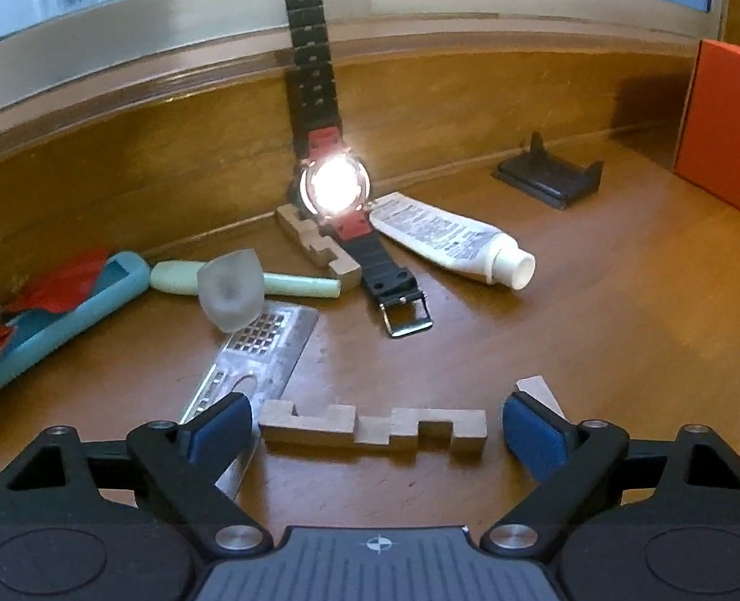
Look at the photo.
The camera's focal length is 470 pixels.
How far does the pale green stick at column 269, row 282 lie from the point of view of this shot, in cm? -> Approximately 21.1 cm
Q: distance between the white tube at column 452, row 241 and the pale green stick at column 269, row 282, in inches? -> Approximately 3.6 in
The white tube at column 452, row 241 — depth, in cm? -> Approximately 23.1 cm
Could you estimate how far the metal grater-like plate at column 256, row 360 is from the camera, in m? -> Approximately 0.186 m
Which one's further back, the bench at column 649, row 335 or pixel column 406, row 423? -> The bench at column 649, row 335
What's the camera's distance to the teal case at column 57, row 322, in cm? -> Approximately 18.4 cm
